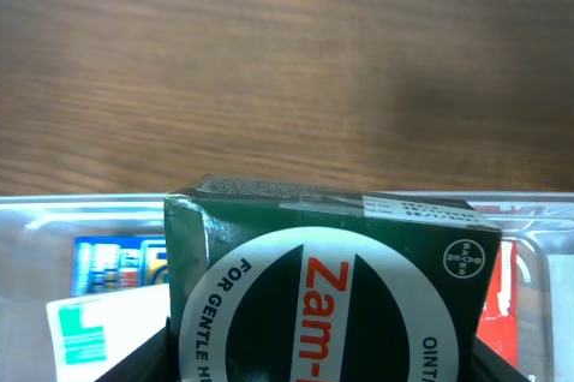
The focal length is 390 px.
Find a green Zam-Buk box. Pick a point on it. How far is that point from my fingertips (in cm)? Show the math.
Where the fingertips would meet: pixel (315, 357), depth: about 9.5 cm
Green Zam-Buk box: pixel (328, 280), depth: about 7.3 cm
Forward = object depth - fingertip depth = 7.3 - 9.5 = -2.2 cm
Right of the fingertips: about 0.3 cm
Down from the fingertips: about -2.2 cm
Total distance = sqrt(forward^2 + right^2 + down^2) = sqrt((-2.2)^2 + 0.3^2 + (-2.2)^2) = 3.1 cm
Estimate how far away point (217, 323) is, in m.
0.075
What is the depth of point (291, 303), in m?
0.074
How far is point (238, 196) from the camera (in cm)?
7.3
